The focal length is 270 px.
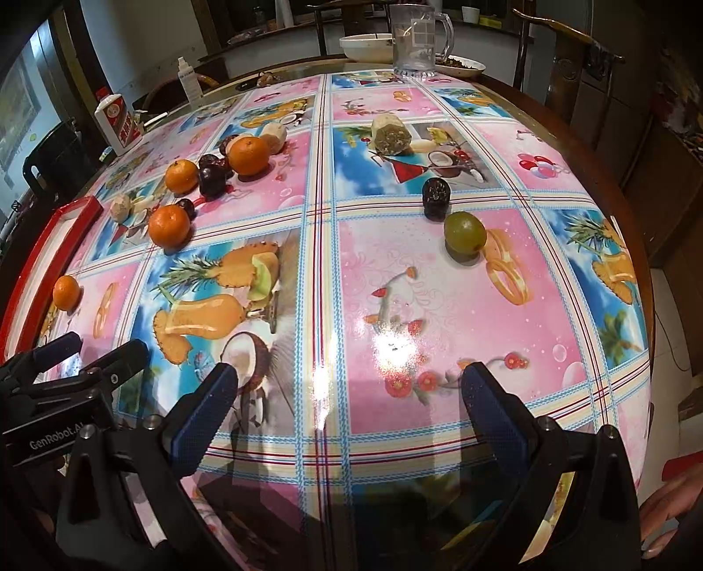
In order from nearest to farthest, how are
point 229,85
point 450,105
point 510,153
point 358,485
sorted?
point 358,485
point 510,153
point 450,105
point 229,85

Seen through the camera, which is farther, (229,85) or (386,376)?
(229,85)

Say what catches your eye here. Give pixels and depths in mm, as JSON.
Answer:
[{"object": "dark fruit", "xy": [436, 196], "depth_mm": 154}, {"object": "green fruit", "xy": [465, 233], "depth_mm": 134}]

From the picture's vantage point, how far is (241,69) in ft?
3.569

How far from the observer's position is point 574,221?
0.148 metres

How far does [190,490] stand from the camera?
0.294 feet

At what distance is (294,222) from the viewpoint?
0.173m

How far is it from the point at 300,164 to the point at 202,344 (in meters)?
0.163

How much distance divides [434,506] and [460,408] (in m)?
0.046

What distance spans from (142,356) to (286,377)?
94mm

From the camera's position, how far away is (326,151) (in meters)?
0.218

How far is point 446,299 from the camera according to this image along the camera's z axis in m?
0.132

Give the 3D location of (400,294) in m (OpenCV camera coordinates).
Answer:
(0.027, 0.003, 0.137)

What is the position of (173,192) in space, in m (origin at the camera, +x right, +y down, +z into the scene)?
(-0.171, -0.095, 0.212)

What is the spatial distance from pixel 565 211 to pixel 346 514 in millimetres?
242

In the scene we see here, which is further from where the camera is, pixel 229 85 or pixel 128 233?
pixel 229 85

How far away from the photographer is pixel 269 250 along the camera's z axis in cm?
16.3

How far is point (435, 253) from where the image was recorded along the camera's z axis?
5.83 inches
